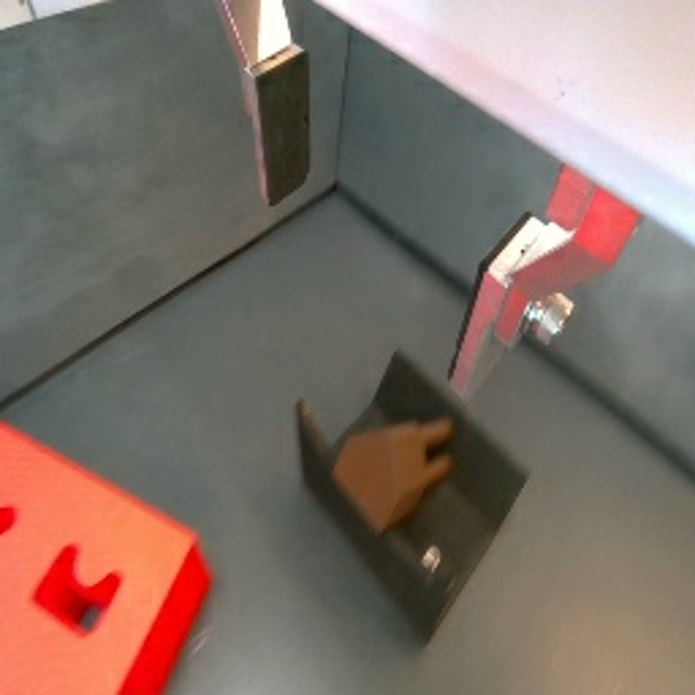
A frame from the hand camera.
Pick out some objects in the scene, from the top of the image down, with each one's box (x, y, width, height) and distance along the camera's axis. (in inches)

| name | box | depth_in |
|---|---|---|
| black metal bracket | [296, 353, 231, 288] | 11.0 |
| brown plastic part | [331, 418, 122, 114] | 9.1 |
| red plastic block | [0, 424, 212, 271] | 9.4 |

